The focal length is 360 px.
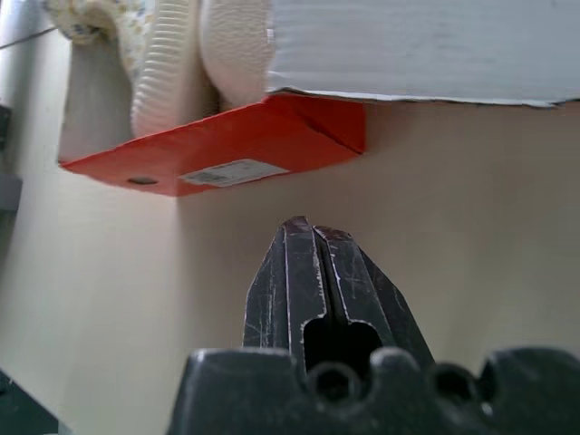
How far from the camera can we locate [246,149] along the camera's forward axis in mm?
145

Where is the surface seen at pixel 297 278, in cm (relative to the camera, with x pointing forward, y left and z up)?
(6.8, -0.2, -1.1)

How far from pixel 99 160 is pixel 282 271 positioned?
0.14 metres

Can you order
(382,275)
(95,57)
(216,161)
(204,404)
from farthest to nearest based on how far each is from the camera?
1. (95,57)
2. (216,161)
3. (382,275)
4. (204,404)

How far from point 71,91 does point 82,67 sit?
1.9cm

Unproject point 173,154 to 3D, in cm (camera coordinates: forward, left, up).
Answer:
(15.7, 5.0, 2.8)

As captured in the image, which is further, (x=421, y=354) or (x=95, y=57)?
(x=95, y=57)

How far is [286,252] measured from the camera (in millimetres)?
75

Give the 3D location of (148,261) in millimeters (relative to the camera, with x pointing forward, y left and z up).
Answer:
(238, 93, -28)

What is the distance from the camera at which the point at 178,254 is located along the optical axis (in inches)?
8.75

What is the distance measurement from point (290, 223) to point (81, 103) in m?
0.19

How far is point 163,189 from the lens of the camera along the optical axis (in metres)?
0.22

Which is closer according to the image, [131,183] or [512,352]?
[512,352]

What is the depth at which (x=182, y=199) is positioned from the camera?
230 millimetres

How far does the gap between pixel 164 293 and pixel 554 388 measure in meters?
0.21

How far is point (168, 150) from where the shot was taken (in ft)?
0.50

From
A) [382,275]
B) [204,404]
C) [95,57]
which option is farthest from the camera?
[95,57]

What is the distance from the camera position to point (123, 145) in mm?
151

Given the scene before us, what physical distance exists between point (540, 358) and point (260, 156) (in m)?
0.12

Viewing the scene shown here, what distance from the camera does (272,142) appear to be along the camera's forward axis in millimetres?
137

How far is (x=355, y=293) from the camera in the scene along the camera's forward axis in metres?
0.07

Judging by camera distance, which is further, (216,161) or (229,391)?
(216,161)

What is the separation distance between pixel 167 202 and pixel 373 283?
0.20 m
